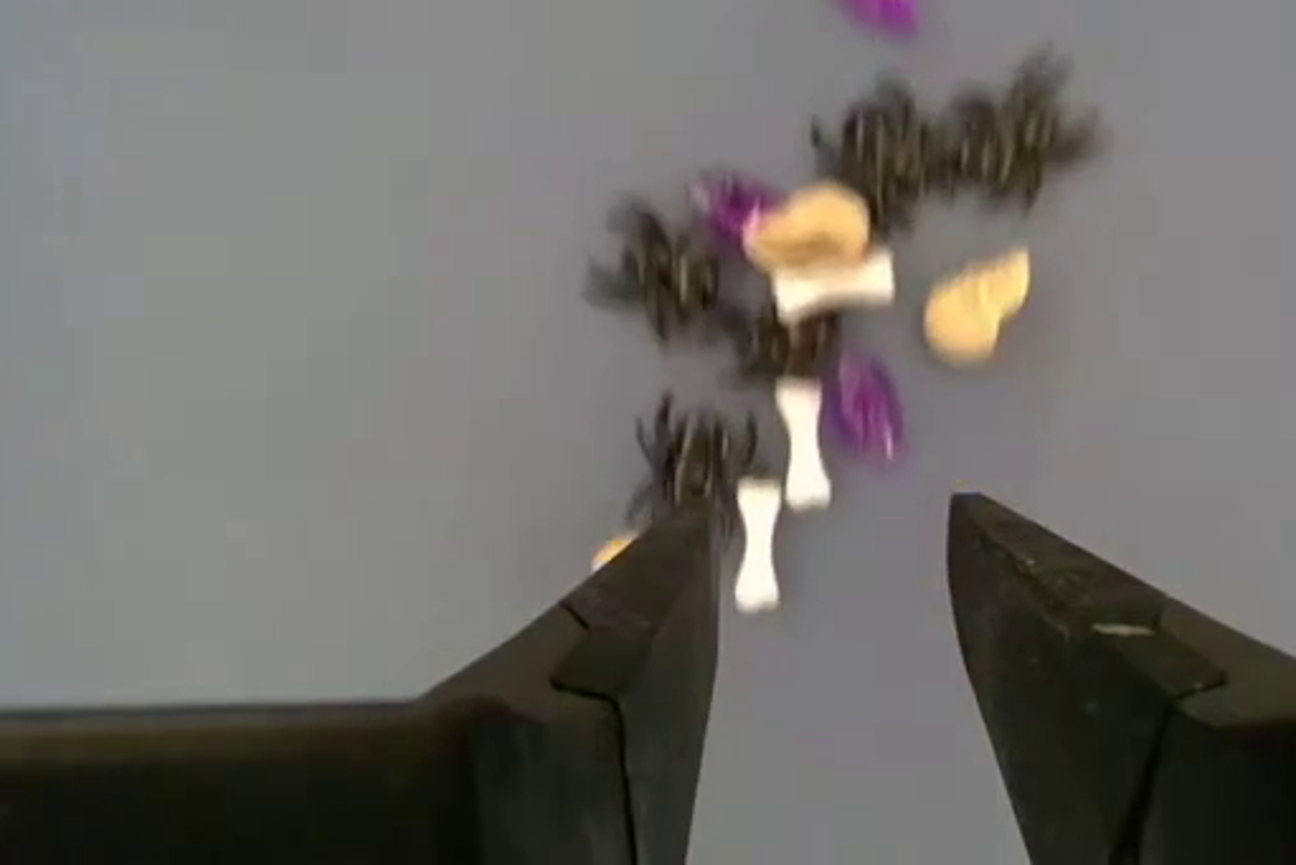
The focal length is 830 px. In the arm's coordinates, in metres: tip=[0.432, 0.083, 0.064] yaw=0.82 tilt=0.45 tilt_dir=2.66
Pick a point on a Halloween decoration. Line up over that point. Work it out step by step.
Halloween decoration: at (805, 310)
Where the gripper would land: (840, 523)
Error right in the image ≈ -0.007 m
Error up in the image ≈ 0.044 m
Image right, in the arm's axes = (cos(yaw), sin(yaw)) = (cos(0.82), sin(0.82)) = (0.682, 0.731)
Image up, in the arm's axes = (-sin(yaw), cos(yaw)) = (-0.731, 0.682)
Move = error right * image right + error up * image up = -0.007 * (0.682, 0.731) + 0.044 * (-0.731, 0.682) = (-0.037, 0.025) m
Target = tip + move = (0.432, 0.083) + (-0.037, 0.025) = (0.395, 0.108) m
Distance to move = sqrt((-0.037)^2 + 0.025^2) = 0.045 m
Lined up before the move (within 0.02 m)? 0.045 >= 0.02, so no
